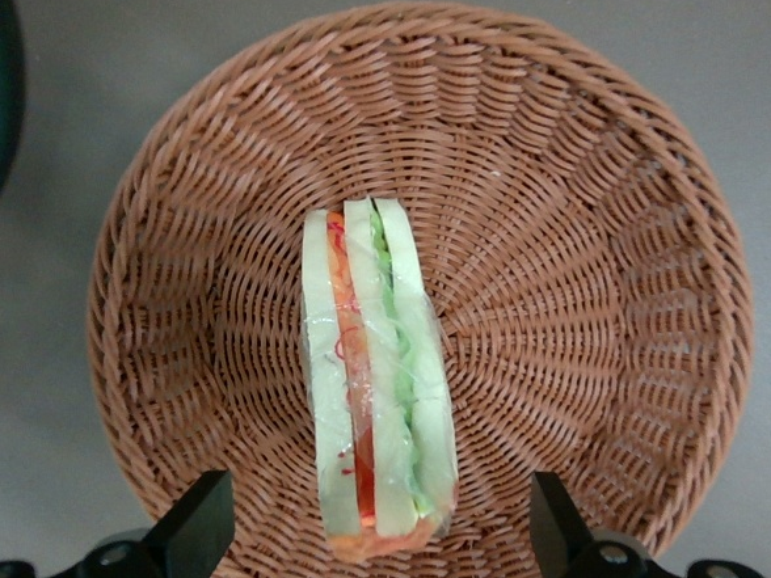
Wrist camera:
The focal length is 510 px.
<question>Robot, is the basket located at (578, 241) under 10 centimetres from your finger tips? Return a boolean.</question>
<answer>False</answer>
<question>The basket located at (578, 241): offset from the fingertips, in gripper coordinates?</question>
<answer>9.0 centimetres right; 7.4 centimetres up; 10.2 centimetres forward.</answer>
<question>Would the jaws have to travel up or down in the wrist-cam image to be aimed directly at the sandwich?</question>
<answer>Up.</answer>
